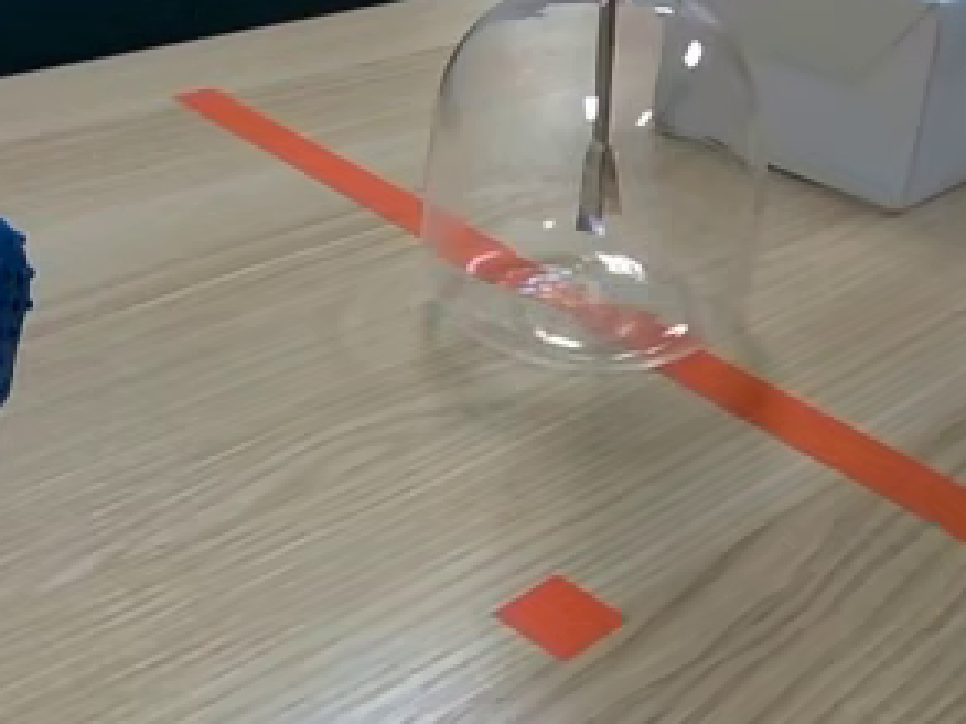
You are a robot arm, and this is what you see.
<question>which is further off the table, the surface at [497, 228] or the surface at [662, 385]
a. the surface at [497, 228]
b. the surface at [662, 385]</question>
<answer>a</answer>
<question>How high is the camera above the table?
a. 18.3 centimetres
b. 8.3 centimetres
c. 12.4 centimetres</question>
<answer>a</answer>
